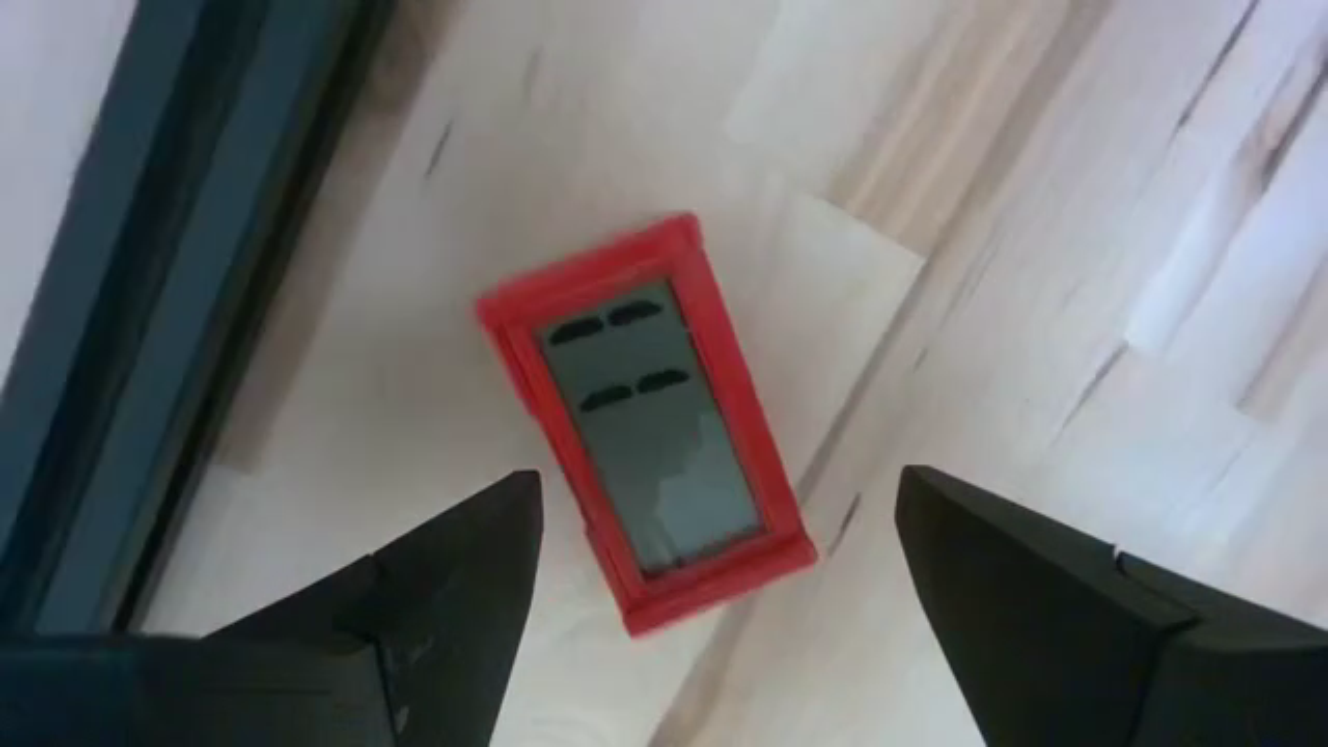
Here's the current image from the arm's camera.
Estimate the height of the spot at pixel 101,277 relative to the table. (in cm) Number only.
1.7

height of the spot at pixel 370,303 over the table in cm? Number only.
0.0

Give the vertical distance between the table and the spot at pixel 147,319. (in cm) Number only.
1.5

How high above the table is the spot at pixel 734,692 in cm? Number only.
0.0

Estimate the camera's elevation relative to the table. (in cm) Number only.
11.1

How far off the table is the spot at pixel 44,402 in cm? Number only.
1.6

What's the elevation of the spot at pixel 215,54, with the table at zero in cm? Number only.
1.5

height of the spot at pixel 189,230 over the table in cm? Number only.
1.6

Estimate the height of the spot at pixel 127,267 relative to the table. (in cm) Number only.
1.7

